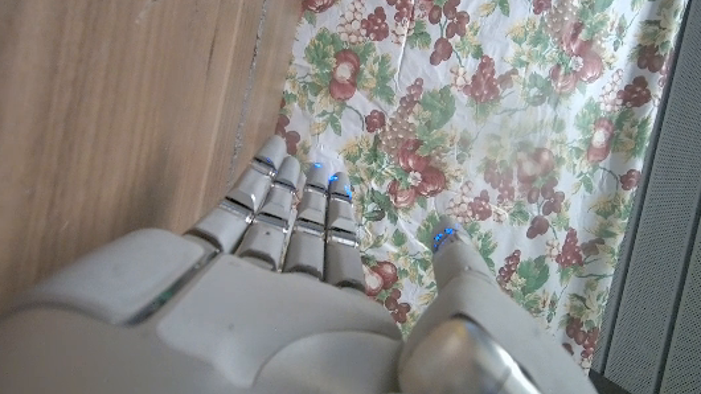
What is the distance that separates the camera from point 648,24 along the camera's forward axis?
26.18 inches

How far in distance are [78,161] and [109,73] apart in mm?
37

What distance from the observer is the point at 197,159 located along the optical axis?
23.7cm

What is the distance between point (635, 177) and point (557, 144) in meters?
0.181

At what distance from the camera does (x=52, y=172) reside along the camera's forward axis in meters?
0.106

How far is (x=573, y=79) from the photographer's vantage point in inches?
25.88

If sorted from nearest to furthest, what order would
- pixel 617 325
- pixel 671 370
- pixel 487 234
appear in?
pixel 487 234 < pixel 671 370 < pixel 617 325

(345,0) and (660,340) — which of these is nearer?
(345,0)

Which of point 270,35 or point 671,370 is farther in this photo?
point 671,370

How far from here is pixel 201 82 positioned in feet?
0.705

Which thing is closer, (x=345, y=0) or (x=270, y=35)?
(x=270, y=35)

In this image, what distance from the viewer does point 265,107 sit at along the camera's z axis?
0.449m

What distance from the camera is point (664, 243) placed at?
3.764 feet

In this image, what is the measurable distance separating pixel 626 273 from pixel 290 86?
4.973 feet

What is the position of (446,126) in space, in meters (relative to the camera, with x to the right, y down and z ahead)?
(0.204, -0.139, 0.637)

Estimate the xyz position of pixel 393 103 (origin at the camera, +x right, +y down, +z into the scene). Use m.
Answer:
(0.089, -0.180, 0.623)

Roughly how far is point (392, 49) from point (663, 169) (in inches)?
50.50

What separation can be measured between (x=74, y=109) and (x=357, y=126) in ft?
1.746

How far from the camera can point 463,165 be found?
25.49 inches

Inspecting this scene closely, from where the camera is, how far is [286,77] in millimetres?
595

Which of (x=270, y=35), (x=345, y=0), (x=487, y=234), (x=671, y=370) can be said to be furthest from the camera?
(x=671, y=370)

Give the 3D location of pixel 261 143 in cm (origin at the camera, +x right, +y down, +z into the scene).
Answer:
(-14.3, -7.9, 47.2)

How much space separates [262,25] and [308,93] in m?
0.263
